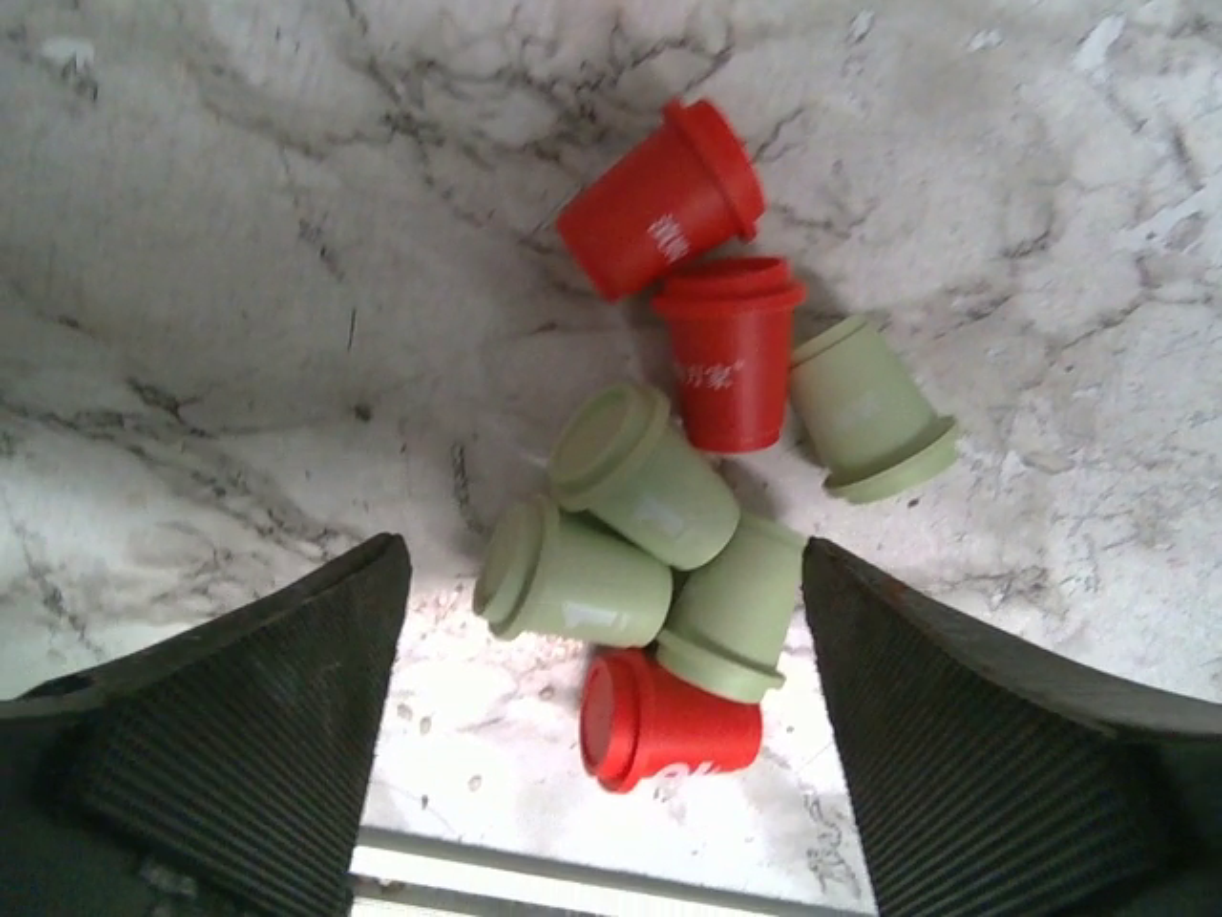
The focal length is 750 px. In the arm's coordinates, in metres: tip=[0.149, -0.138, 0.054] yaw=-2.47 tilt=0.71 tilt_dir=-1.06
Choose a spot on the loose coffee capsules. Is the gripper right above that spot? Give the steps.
Loose coffee capsules: at (640, 480)
Spot straight below the gripper: (569, 519)
Offset right in the image ~ 0.016 m
Offset up in the image ~ 0.009 m
Image right, in the arm's axes = (cos(yaw), sin(yaw)) = (cos(-2.47), sin(-2.47)) = (-0.783, -0.622)
Image up, in the arm's axes = (-sin(yaw), cos(yaw)) = (0.622, -0.783)
Move = offset right * image right + offset up * image up = 0.016 * (-0.783, -0.622) + 0.009 * (0.622, -0.783) = (-0.007, -0.017) m
New position = tip + move = (0.149, -0.138) + (-0.007, -0.017) = (0.142, -0.155) m
Distance to move = sqrt((-0.007)**2 + (-0.017)**2) = 0.018 m
Lined up (within 0.02 m)? 0.018 < 0.02, so yes
